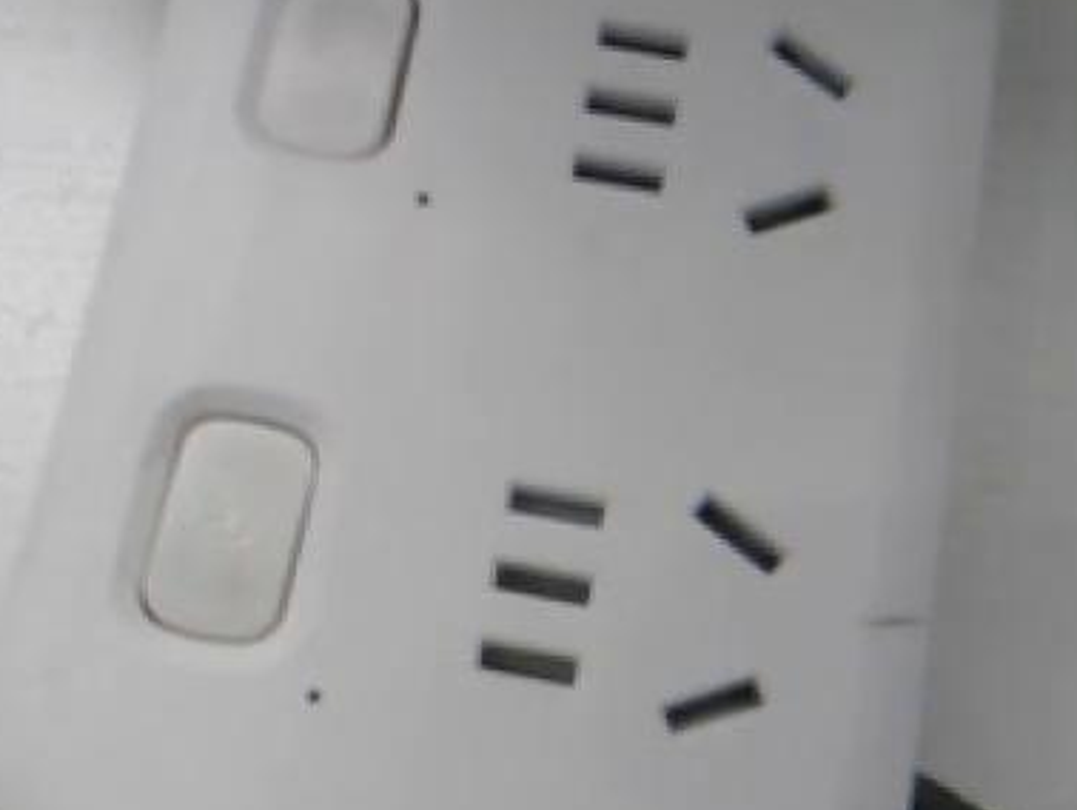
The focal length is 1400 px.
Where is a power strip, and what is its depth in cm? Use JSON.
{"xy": [465, 643], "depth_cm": 9.5}
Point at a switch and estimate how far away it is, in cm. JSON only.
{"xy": [331, 78], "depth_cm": 10.8}
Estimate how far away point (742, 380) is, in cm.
10.0
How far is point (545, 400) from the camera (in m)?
0.10
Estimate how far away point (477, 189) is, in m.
0.10
